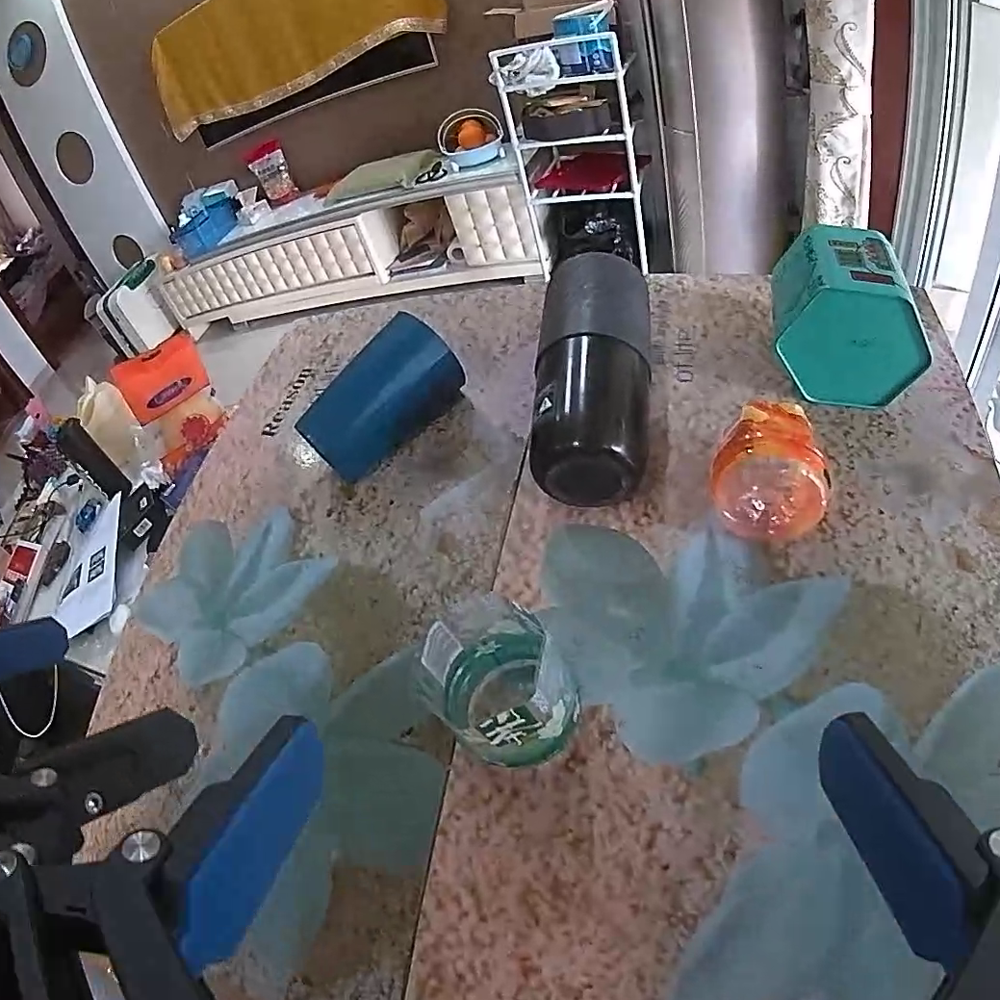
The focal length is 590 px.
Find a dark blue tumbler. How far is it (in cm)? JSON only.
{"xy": [402, 379], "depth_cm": 38.4}
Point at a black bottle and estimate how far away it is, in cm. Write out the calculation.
Pixel: (595, 331)
Opposite edges: (535, 377), (649, 381)
Apparent span = √((649 − 535)² + (381 − 377)²) = 114 px
Physical span ≈ 6.8 cm
Distance = focal length × physical span ÷ apparent span = 590 × 6.8 ÷ 114 = 35.2 cm
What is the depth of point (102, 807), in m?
0.091
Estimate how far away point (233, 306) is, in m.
2.027
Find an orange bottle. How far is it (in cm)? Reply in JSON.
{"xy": [771, 488], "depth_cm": 29.2}
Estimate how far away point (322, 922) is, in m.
0.247
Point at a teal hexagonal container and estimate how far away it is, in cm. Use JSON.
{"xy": [851, 345], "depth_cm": 32.8}
